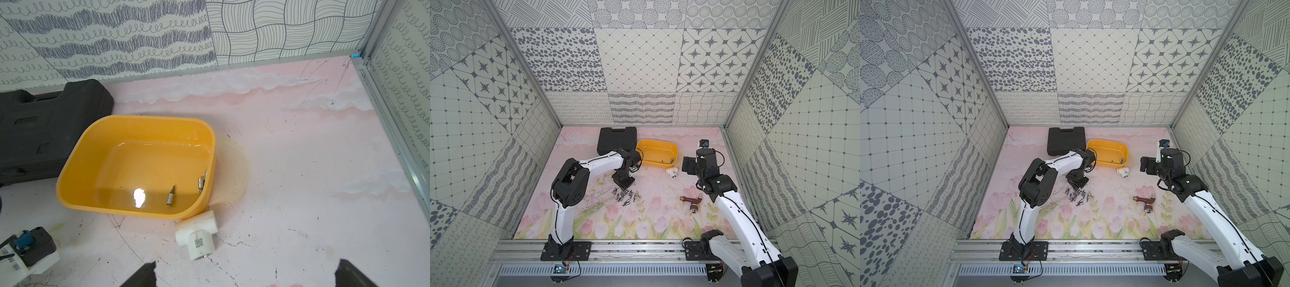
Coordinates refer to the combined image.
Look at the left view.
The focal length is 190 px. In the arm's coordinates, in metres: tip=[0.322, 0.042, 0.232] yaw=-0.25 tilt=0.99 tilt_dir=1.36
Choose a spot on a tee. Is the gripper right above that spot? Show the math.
Tee: at (198, 234)
Spot straight below the gripper: (252, 277)
Error right in the picture ≈ -0.079 m
Error up in the picture ≈ 0.050 m
Picture right, in the arm's axes = (cos(yaw), sin(yaw)) = (cos(-0.25), sin(-0.25)) = (0.969, -0.247)
Picture up, in the arm's axes = (-sin(yaw), cos(yaw)) = (0.247, 0.969)
Move = error right · picture right + error up · picture up = -0.079 · (0.969, -0.247) + 0.050 · (0.247, 0.969) = (-0.064, 0.068) m
New position = tip + move = (0.322, 0.042) + (-0.064, 0.068) = (0.258, 0.110) m
Distance to move = √((-0.064)² + 0.068²) = 0.093 m
Lined up (within 0.02 m)? 0.093 ≥ 0.02, so no
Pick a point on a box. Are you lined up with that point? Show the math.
Box: at (138, 160)
Spot straight below the gripper: (252, 277)
Error right in the picture ≈ -0.225 m
Error up in the picture ≈ 0.185 m
Picture right, in the arm's axes = (cos(yaw), sin(yaw)) = (cos(-0.25), sin(-0.25)) = (0.969, -0.247)
Picture up, in the arm's axes = (-sin(yaw), cos(yaw)) = (0.247, 0.969)
Move = error right · picture right + error up · picture up = -0.225 · (0.969, -0.247) + 0.185 · (0.247, 0.969) = (-0.172, 0.235) m
New position = tip + move = (0.322, 0.042) + (-0.172, 0.235) = (0.150, 0.277) m
Distance to move = √((-0.172)² + 0.235²) = 0.291 m
Lined up (within 0.02 m)? 0.291 ≥ 0.02, so no
